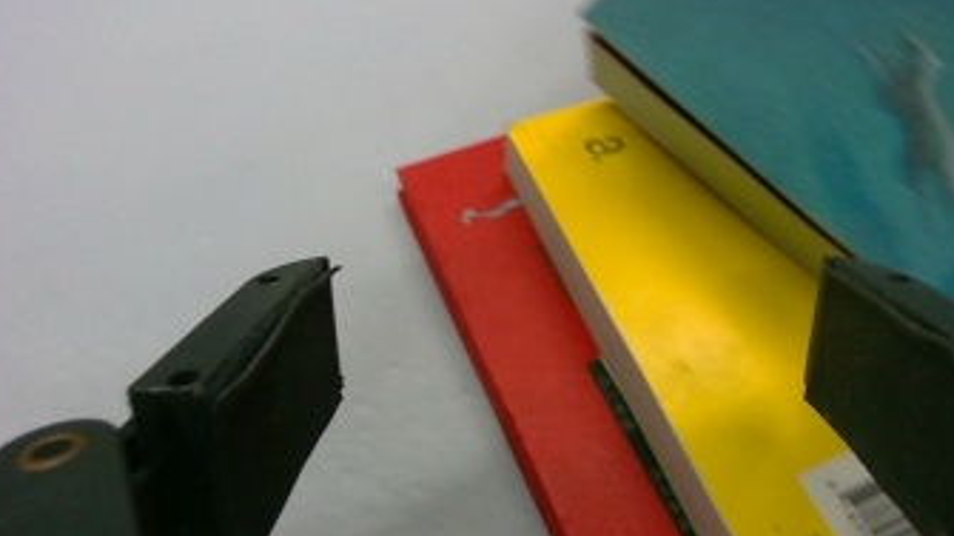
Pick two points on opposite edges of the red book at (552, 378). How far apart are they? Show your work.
Actual size ≈ 2.3 cm
Endpoints: (498, 406), (595, 358)
Size in the image = √((595 − 498)² + (406 − 358)²) = 108 px
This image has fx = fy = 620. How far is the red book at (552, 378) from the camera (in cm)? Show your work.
Distance = focal length × actual size ÷ size in the image = 620 × 2.3 ÷ 108 = 13.2 cm
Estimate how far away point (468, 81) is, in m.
0.20
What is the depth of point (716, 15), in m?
0.14
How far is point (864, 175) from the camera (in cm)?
11.6
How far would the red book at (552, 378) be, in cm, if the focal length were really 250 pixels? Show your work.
Distance = focal length × actual size ÷ size in the image = 250 × 2.3 ÷ 108 = 5.3 cm
